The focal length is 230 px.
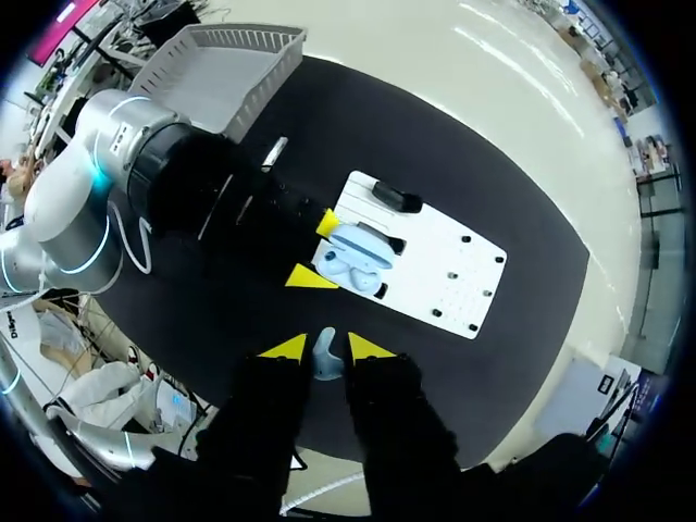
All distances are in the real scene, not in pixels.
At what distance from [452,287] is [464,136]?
0.841ft

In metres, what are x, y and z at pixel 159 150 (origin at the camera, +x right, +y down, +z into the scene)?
(-0.094, -0.055, 0.087)

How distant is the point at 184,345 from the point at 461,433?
0.571 meters

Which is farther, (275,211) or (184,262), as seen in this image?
(184,262)

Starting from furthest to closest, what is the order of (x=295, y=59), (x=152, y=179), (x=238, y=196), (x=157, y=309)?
1. (x=157, y=309)
2. (x=295, y=59)
3. (x=238, y=196)
4. (x=152, y=179)

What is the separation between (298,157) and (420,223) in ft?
0.647

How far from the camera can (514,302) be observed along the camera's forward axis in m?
0.316

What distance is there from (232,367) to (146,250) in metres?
0.221

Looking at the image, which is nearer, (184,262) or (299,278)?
(299,278)

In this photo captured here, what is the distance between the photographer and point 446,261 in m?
0.309

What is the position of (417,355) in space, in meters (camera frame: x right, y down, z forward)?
(0.125, 0.155, 0.313)

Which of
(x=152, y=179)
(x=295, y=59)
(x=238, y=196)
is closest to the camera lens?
(x=152, y=179)

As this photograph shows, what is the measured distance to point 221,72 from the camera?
0.306m

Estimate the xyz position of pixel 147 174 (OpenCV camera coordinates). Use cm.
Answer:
(-9.6, -4.1, 8.4)

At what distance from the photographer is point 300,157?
308 mm

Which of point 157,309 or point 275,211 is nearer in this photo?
point 275,211

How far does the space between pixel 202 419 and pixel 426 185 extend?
778 millimetres

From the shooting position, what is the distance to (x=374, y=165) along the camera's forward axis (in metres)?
0.309

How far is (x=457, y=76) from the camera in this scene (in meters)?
0.310

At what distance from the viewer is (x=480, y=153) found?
31.2 cm

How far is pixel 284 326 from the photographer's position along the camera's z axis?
310 millimetres

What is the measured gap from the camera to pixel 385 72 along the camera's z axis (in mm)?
308

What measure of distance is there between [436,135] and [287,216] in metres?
0.297
